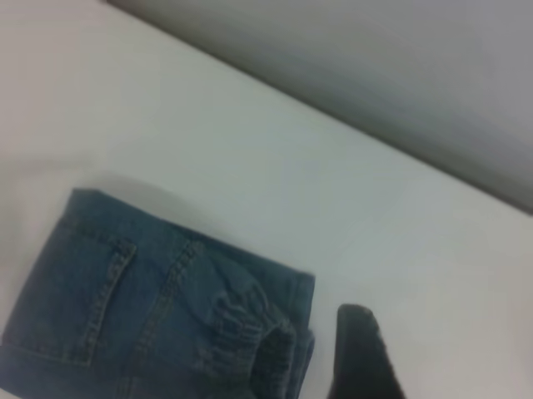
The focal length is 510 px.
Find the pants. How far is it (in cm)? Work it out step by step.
Position in the image: (125, 316)
Opposite edges: (20, 294), (312, 294)
Span in pixels = 312 − 20 = 292 px
Real span ≈ 28.0 cm
Distance = focal length × real span / span in pixels = 510 × 28.0 / 292 = 48.9 cm
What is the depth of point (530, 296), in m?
0.578
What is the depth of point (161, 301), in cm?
46.2
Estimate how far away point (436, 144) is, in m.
0.661
